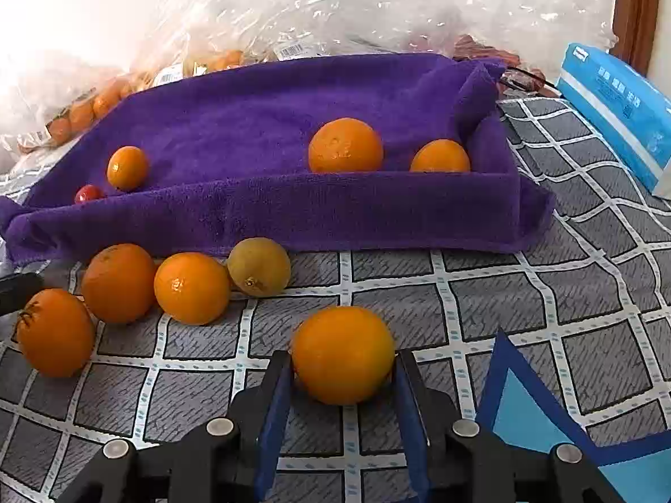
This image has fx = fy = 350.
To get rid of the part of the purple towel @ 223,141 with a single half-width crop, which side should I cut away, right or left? Left.
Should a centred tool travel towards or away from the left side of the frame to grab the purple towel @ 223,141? Towards.
